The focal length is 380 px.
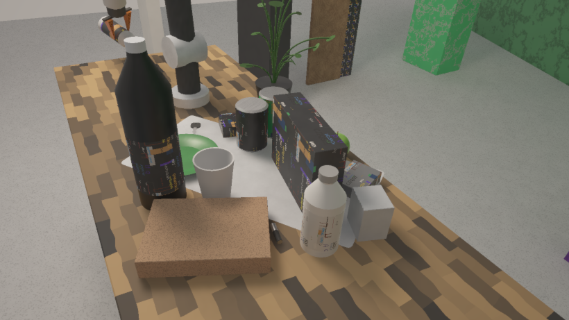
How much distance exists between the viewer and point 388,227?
2.177ft

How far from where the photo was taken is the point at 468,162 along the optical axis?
2.212m

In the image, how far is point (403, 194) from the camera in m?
0.785

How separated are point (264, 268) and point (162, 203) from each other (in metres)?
0.224

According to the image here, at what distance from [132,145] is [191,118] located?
0.384 meters

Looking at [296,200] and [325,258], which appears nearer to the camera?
[325,258]

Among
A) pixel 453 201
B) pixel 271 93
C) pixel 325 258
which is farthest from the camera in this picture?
pixel 453 201

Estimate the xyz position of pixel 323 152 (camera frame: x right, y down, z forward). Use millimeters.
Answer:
(64, -13, 619)

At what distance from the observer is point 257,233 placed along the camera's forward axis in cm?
62.8

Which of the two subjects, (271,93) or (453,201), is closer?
(271,93)

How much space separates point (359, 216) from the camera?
0.654m

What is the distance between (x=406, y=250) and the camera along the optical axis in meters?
0.661

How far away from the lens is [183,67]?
1.001 metres

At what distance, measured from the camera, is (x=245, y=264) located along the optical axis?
23.32 inches

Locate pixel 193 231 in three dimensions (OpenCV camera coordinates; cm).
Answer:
(-15.0, 11.8, 62.6)

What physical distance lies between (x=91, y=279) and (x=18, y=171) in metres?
0.915

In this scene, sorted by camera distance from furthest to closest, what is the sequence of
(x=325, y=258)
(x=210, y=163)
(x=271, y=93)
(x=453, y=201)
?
1. (x=453, y=201)
2. (x=271, y=93)
3. (x=210, y=163)
4. (x=325, y=258)

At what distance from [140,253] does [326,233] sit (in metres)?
0.291

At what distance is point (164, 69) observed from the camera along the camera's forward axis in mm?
1271

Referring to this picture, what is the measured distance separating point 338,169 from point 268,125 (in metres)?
0.313

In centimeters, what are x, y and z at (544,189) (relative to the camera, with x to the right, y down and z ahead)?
(139.4, 16.0, 202.4)

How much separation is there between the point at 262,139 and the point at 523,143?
7.220 ft
